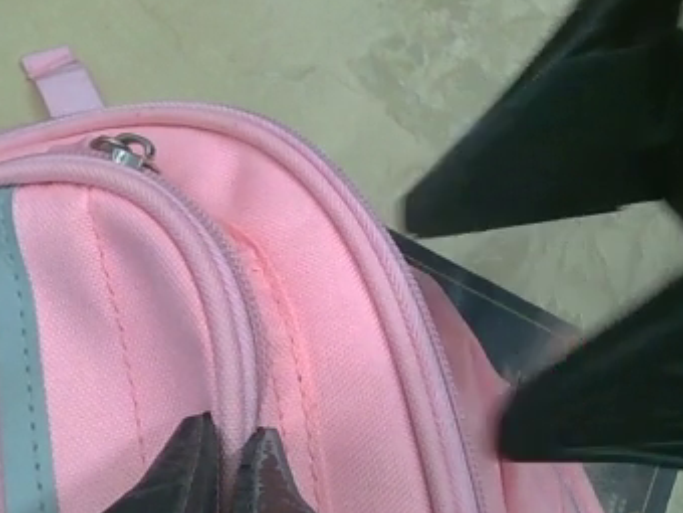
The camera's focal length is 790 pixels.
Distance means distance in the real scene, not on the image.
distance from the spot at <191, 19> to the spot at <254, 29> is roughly 3 cm
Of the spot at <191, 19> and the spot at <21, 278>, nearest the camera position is the spot at <21, 278>.
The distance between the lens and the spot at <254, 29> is 44 cm.
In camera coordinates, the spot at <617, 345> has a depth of 14 cm.
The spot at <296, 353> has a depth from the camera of 16 cm.
